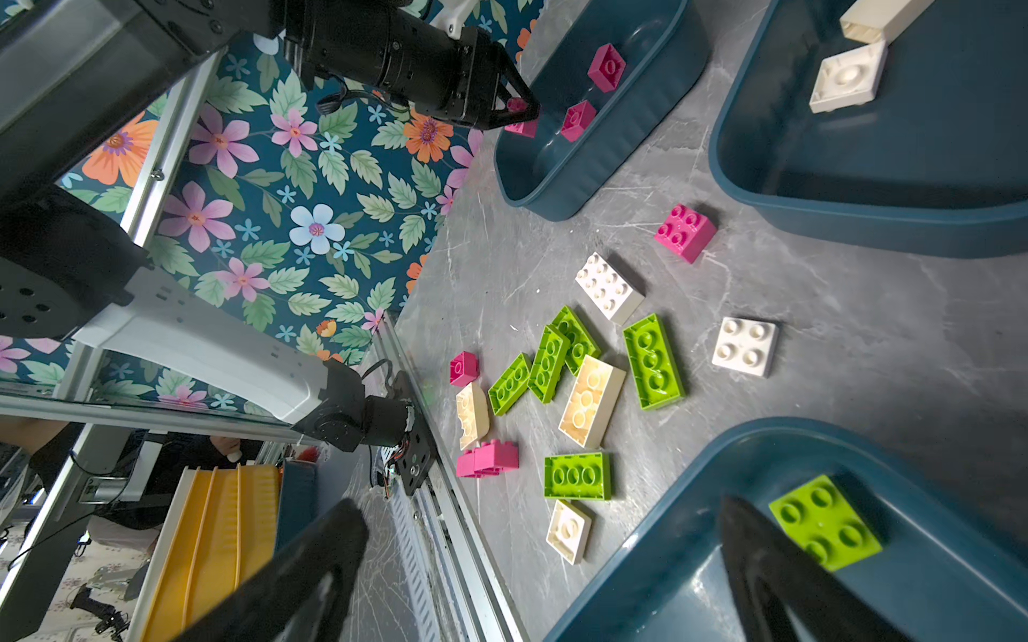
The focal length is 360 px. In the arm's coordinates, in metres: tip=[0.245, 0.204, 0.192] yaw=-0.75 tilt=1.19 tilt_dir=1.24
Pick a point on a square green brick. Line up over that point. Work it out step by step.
Square green brick: at (815, 516)
Where the gripper would land: (760, 528)
Gap right in the picture ≈ 0.032 m
Gap up in the picture ≈ 0.004 m
Picture right, in the arm's axes = (cos(yaw), sin(yaw)) = (cos(-0.75), sin(-0.75)) = (0.732, -0.682)
Picture up, in the arm's axes = (-sin(yaw), cos(yaw)) = (0.682, 0.732)
Move = gap right × picture right + gap up × picture up = 0.032 × (0.732, -0.682) + 0.004 × (0.682, 0.732) = (0.026, -0.019) m
Goal = tip + move = (0.245, 0.204) + (0.026, -0.019) = (0.271, 0.185) m
Length of the move = √(0.026² + (-0.019)²) = 0.032 m
Lined up before the move (within 0.02 m)? 0.032 ≥ 0.02, so no
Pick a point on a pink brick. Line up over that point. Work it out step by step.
Pink brick: at (687, 230)
Where the gripper would land: (760, 528)
Gap right in the picture ≈ 0.013 m, ignoring height (the point only appears left of the landing spot because of the viewpoint)
Gap up in the picture ≈ 0.184 m
Picture right, in the arm's axes = (cos(yaw), sin(yaw)) = (cos(-0.75), sin(-0.75)) = (0.732, -0.682)
Picture up, in the arm's axes = (-sin(yaw), cos(yaw)) = (0.682, 0.732)
Move = gap right × picture right + gap up × picture up = 0.013 × (0.732, -0.682) + 0.184 × (0.682, 0.732) = (0.135, 0.126) m
Goal = tip + move = (0.245, 0.204) + (0.135, 0.126) = (0.380, 0.330) m
Length of the move = √(0.135² + 0.126²) = 0.185 m
Lined up before the move (within 0.02 m)? 0.185 ≥ 0.02, so no
